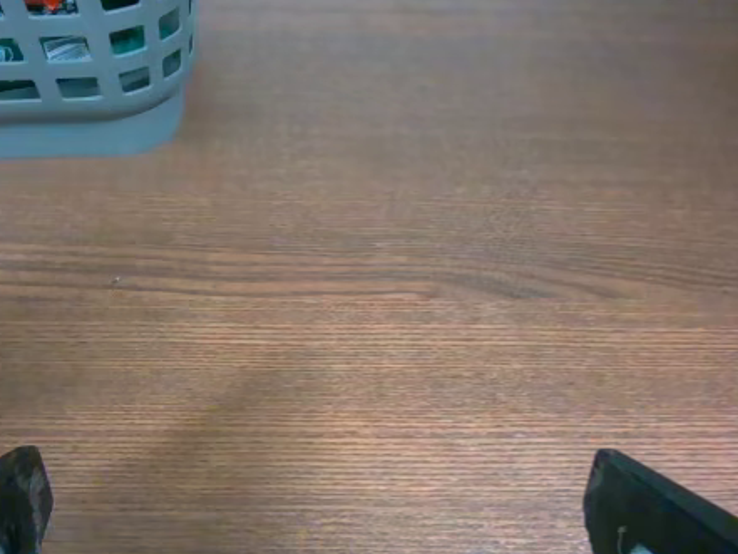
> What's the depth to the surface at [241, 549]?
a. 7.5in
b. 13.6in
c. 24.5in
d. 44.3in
a
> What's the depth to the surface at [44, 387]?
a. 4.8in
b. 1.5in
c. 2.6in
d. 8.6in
d
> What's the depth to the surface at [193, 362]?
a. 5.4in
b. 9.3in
b
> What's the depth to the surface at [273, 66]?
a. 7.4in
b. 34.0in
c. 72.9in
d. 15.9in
d
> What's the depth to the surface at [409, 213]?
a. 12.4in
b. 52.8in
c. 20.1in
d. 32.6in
a
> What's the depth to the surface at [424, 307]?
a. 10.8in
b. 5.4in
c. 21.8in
a
